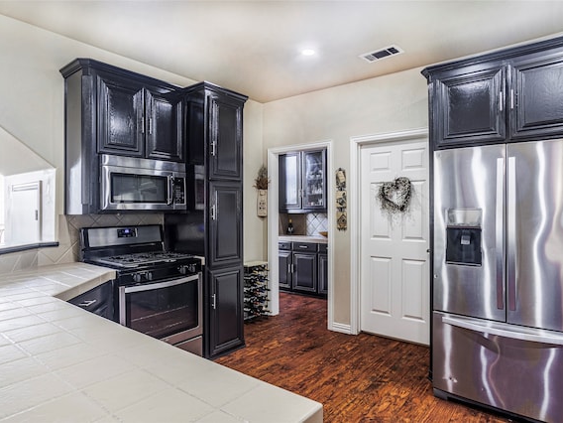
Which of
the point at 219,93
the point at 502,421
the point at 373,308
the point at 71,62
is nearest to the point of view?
the point at 502,421

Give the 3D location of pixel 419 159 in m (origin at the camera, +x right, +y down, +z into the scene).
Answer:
(1.34, -0.50, 3.62)

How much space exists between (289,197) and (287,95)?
1984 millimetres

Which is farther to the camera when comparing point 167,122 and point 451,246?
point 167,122

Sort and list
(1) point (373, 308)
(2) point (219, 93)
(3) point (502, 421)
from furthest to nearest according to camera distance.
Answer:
(1) point (373, 308) > (2) point (219, 93) > (3) point (502, 421)

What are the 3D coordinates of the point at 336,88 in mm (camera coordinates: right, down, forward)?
(591, -1316, 4032)

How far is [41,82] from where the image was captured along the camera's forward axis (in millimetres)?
2800

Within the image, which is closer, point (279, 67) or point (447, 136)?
point (447, 136)

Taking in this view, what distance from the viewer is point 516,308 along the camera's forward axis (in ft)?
7.70

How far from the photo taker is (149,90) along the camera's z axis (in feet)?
10.1

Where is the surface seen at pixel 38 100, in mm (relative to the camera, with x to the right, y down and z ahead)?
(-1800, -818, 2787)

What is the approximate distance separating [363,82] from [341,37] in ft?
3.42

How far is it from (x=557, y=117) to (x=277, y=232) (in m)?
3.11

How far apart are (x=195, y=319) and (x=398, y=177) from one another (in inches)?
92.2

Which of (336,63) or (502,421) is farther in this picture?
(336,63)

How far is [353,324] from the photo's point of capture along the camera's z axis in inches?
154

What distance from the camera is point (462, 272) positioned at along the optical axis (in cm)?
254

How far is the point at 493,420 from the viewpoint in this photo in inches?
92.8

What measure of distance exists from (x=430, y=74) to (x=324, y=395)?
2.42 m

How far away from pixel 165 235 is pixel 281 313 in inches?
76.7

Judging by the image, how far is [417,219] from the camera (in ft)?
12.0

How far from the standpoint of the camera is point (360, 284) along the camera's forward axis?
13.0 ft

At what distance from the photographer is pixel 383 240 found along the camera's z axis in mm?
3852
